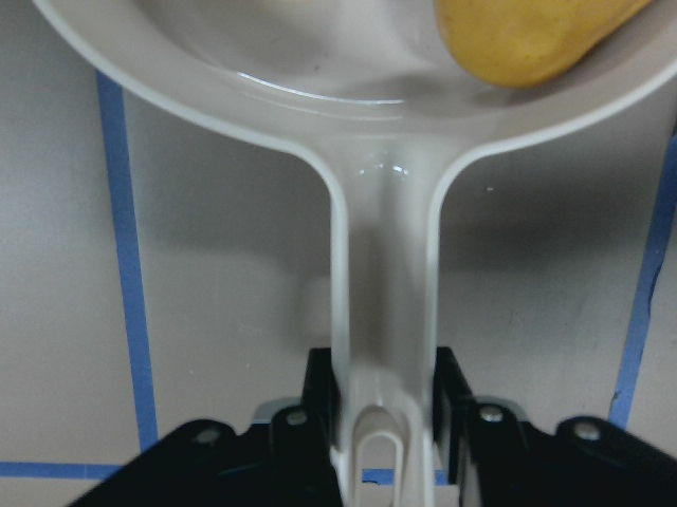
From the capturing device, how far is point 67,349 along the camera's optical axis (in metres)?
0.235

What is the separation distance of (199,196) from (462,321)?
133 millimetres

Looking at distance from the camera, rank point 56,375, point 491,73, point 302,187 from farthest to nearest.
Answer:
1. point 56,375
2. point 302,187
3. point 491,73

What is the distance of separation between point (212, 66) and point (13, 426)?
209 millimetres

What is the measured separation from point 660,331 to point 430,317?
162 millimetres

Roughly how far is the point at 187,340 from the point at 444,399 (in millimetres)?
147

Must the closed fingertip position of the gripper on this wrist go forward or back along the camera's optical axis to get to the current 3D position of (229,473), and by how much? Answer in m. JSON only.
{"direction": "back", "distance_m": 0.059}

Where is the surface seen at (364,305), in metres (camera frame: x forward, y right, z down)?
(0.146, 0.005, 0.016)

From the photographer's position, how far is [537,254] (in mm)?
224

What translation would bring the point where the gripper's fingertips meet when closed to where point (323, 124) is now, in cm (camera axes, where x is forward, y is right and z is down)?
(0.0, -1.9, -8.0)

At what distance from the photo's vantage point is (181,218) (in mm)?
217

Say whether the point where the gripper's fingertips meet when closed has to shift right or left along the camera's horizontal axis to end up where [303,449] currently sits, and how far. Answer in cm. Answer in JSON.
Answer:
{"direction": "left", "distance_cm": 1.9}

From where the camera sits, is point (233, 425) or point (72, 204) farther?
point (233, 425)

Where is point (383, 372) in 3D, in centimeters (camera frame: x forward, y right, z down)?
(14.9, 1.1, 3.6)

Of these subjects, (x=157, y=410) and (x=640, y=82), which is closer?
(x=640, y=82)

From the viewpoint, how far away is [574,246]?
22.3 centimetres

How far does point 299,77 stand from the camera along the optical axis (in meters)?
0.175

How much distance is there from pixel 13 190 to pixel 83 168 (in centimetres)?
3.3

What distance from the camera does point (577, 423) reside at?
10.6 centimetres

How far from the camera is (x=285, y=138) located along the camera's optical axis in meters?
0.130

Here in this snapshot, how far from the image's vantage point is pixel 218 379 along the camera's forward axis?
0.790 ft

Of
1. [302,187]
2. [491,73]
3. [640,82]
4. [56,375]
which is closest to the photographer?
[640,82]

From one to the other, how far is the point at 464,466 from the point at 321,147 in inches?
3.41

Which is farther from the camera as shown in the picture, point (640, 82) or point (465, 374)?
point (465, 374)

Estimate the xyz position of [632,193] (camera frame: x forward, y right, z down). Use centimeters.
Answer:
(21.6, 12.5, -2.6)

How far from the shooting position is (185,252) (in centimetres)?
22.2

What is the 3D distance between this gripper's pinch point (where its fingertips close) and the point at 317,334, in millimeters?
79
